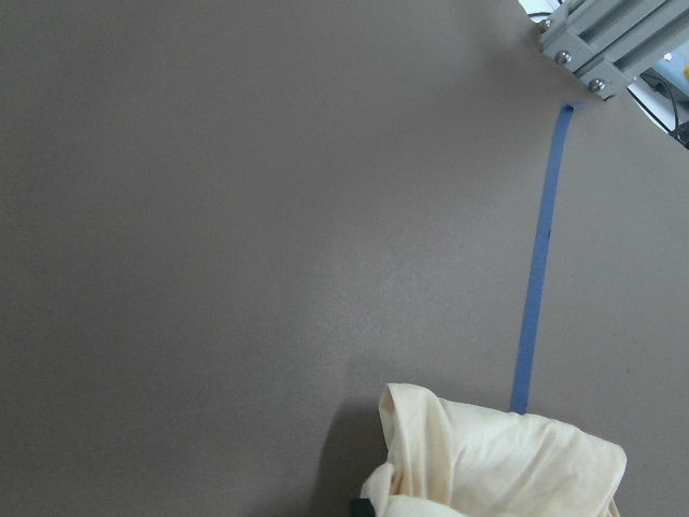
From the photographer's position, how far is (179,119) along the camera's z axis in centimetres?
20.7

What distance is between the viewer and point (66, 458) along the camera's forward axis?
0.501ft

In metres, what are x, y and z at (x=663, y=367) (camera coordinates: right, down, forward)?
(0.188, 0.063, 0.294)

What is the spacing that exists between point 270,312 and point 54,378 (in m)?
0.076

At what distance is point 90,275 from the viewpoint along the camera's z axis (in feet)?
0.568

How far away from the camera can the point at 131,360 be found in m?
0.170

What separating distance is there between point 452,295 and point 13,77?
0.662ft

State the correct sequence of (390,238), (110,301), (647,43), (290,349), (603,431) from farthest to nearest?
(647,43) → (603,431) → (390,238) → (290,349) → (110,301)

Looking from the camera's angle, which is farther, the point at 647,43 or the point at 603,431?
the point at 647,43

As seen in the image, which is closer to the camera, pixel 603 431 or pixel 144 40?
pixel 144 40

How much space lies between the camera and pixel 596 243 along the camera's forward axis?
30.3cm

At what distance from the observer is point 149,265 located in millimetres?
183

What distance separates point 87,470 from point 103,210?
88 millimetres

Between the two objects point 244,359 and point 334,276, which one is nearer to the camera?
point 244,359

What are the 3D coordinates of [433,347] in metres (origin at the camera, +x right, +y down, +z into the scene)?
(0.040, 0.039, 0.226)

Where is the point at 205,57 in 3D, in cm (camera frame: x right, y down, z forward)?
(-6.2, -9.1, 22.3)

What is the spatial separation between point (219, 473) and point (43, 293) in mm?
84

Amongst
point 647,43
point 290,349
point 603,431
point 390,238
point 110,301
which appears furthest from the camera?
point 647,43

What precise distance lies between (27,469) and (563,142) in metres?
0.322

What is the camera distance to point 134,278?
17.9cm

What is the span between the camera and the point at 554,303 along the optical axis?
0.270 m

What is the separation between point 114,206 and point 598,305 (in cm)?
25.5

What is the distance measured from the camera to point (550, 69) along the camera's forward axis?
34.0 cm
